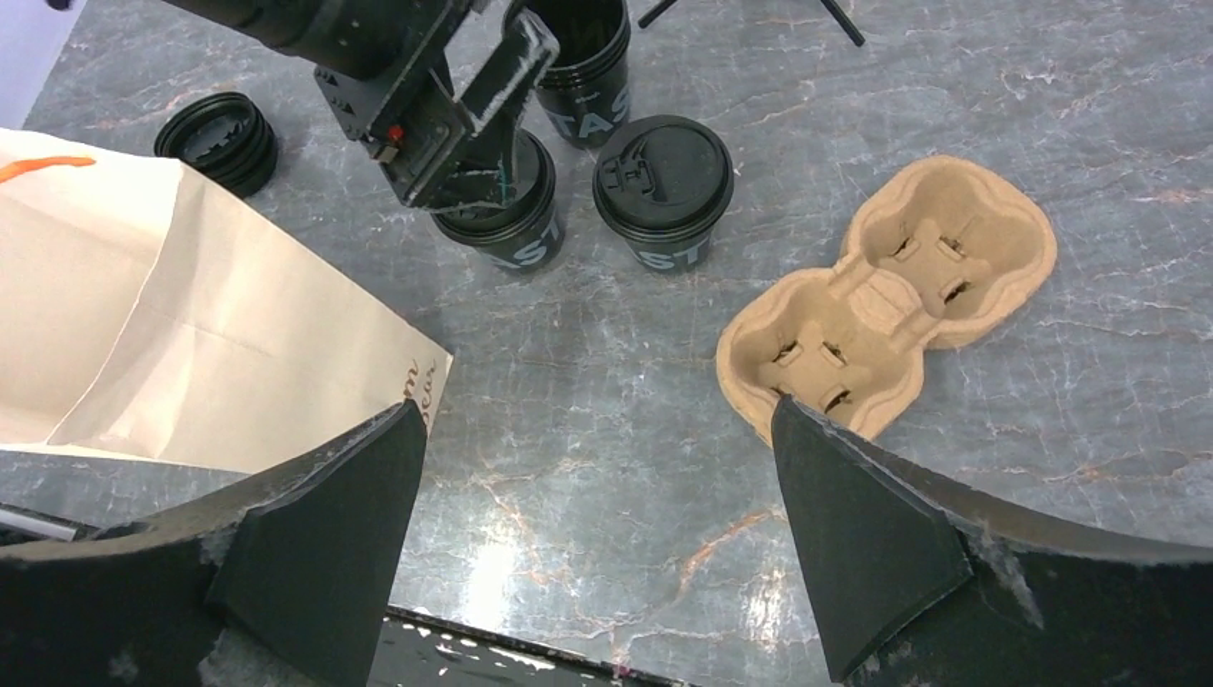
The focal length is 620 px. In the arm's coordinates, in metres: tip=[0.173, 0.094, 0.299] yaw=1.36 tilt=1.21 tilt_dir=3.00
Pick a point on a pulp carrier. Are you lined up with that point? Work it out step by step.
Pulp carrier: pixel (887, 294)
Going straight down, the gripper lands at: (679, 499)
Offset right in the image ≈ 0.132 m
Offset up in the image ≈ 0.112 m
Image right, in the arm's axes = (cos(yaw), sin(yaw)) = (cos(1.36), sin(1.36)) = (0.209, 0.978)
Image up, in the arm's axes = (-sin(yaw), cos(yaw)) = (-0.978, 0.209)
Move = offset right × image right + offset up × image up = 0.132 × (0.209, 0.978) + 0.112 × (-0.978, 0.209) = (-0.082, 0.153) m
New position = tip + move = (0.173, 0.094) + (-0.082, 0.153) = (0.091, 0.247) m
Length of the move = √((-0.082)² + 0.153²) = 0.174 m
Lined up (within 0.02 m)? 0.174 ≥ 0.02, so no
